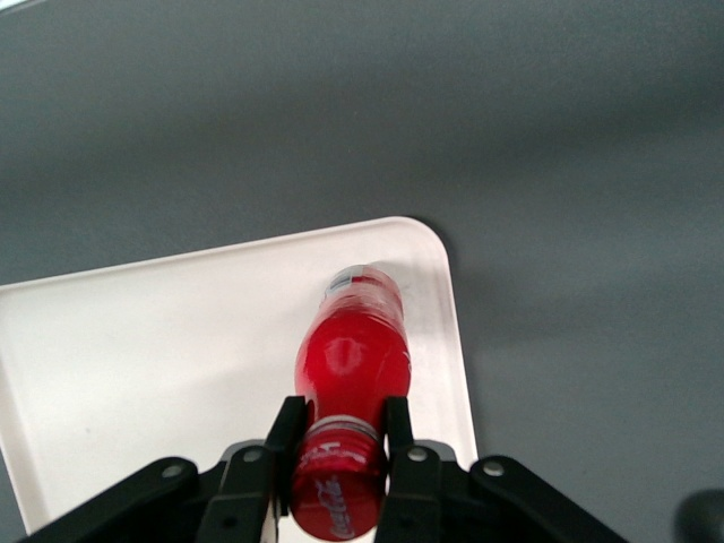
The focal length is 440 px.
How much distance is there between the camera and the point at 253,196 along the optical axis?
307 millimetres

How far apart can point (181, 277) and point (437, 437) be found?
0.730ft

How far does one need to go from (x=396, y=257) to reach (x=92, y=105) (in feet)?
0.794

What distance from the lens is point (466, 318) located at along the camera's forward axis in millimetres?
306

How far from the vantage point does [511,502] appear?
0.090 m

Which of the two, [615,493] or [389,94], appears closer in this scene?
[389,94]

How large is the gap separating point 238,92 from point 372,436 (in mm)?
257

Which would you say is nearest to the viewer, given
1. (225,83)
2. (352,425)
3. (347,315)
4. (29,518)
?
(352,425)

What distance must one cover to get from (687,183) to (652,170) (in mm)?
24

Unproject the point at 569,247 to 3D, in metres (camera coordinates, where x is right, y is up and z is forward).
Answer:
(0.136, 0.017, 0.291)

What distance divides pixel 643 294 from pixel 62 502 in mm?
483

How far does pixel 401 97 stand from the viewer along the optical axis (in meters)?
0.287

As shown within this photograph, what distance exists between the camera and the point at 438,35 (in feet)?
0.916

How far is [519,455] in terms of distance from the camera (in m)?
0.318

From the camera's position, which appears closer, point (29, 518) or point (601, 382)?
point (601, 382)

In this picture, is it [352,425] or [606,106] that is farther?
[606,106]

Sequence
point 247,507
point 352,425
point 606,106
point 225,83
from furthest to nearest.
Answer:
point 225,83
point 606,106
point 352,425
point 247,507

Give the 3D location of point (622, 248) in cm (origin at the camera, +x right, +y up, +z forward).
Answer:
(17.0, 1.6, 28.8)

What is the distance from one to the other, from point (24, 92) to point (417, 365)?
34.5 centimetres

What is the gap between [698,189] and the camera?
0.278m

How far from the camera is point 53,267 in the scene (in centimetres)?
33.0

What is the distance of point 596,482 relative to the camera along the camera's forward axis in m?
0.315

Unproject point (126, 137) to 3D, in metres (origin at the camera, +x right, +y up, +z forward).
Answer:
(-0.172, 0.096, 0.309)
